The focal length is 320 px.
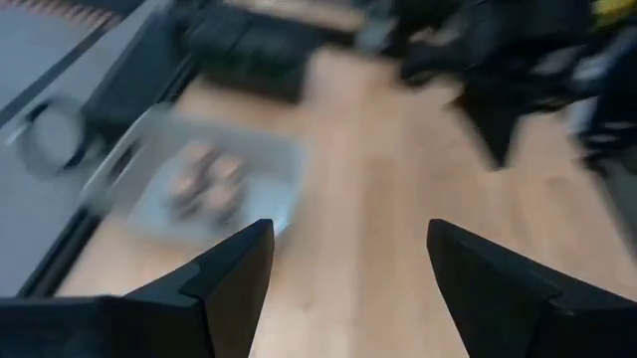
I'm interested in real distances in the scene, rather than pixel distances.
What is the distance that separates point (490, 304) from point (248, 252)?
5.9 centimetres

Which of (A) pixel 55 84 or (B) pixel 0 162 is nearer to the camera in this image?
(B) pixel 0 162

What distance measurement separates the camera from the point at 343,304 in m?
0.35

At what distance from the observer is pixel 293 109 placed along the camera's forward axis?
527 mm

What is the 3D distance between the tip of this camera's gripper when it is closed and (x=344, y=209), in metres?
0.32

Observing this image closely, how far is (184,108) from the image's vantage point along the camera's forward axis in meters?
0.48

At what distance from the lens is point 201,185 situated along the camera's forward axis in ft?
1.17

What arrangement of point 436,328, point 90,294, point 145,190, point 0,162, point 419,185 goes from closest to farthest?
point 90,294
point 436,328
point 145,190
point 419,185
point 0,162

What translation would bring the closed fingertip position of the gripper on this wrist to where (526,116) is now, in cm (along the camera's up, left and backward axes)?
(7.8, -17.4, -17.8)

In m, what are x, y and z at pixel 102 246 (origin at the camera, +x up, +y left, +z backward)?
(-0.069, 0.236, -0.344)

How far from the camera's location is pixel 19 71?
5.449ft

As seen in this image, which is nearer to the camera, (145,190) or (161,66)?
(145,190)

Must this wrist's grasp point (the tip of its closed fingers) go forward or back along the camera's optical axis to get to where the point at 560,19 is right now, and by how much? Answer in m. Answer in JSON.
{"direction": "forward", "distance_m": 0.134}

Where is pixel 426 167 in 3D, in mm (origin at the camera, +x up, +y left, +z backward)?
(23, -163, -501)

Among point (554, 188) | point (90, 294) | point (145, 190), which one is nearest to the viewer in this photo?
point (90, 294)

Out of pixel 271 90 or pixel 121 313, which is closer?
pixel 121 313

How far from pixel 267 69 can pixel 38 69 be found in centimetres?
190.4

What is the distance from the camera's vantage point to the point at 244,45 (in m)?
0.48

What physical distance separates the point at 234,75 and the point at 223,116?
79mm

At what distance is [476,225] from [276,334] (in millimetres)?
306

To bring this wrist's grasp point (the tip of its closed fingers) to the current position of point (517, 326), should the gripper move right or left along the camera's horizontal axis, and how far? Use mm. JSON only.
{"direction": "right", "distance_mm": 31}

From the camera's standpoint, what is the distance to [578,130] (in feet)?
2.09

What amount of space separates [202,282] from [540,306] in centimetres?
6.5

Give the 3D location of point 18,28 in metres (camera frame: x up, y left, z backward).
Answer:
(0.894, 1.758, -1.859)

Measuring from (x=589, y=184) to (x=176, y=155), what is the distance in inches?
26.06

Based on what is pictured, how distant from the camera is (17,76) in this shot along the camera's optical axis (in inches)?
64.54

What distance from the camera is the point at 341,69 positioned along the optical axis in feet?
2.03
